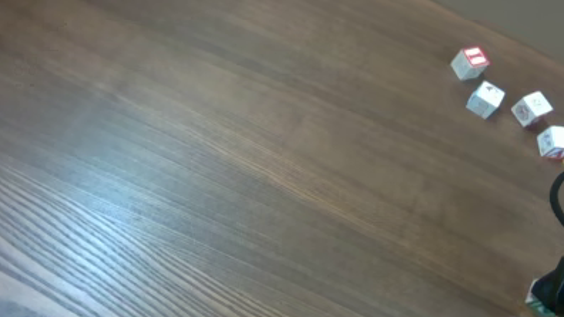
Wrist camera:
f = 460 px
**Question:** Does the spot at (53, 294) lie farther from the camera than the spot at (547, 246)? (Y/N)
**Answer:** N

**Question:** the spot at (429, 145) further from lens than the spot at (97, 235)
(Y/N)
**Answer:** Y

**Question:** What's the range from the camera to the spot at (228, 303)? A rough figure will do.
**Answer:** 45 centimetres

